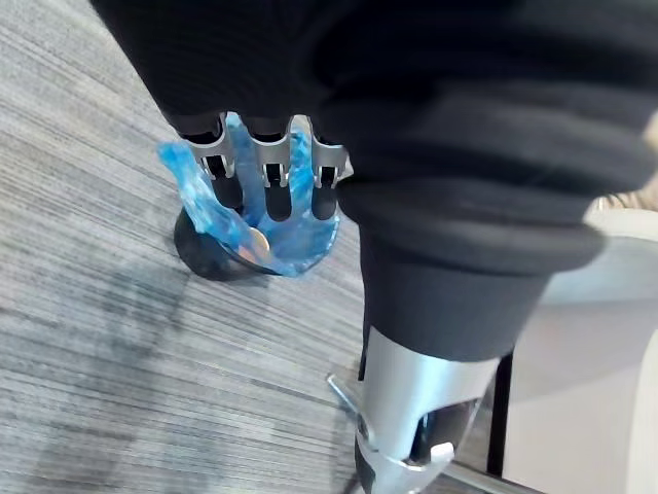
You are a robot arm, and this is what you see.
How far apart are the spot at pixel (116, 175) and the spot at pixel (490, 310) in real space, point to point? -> 60.5 centimeters
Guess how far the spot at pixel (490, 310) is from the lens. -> 7.4 centimeters
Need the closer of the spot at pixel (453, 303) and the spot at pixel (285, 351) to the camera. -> the spot at pixel (453, 303)
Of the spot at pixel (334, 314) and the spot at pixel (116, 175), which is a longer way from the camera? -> the spot at pixel (334, 314)
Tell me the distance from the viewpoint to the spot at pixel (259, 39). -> 6.1 centimeters
